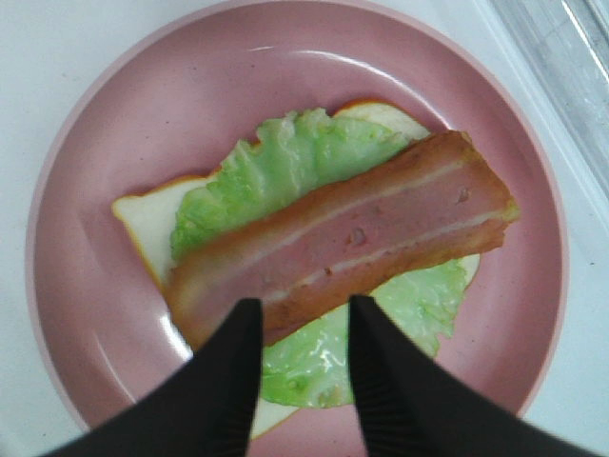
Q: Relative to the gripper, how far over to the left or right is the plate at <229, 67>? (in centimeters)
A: 2.9cm to the left
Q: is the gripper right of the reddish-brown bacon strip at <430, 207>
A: Nope
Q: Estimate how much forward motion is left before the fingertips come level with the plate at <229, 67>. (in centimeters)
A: 10.3cm
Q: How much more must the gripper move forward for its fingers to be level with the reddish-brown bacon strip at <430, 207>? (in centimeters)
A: 6.7cm
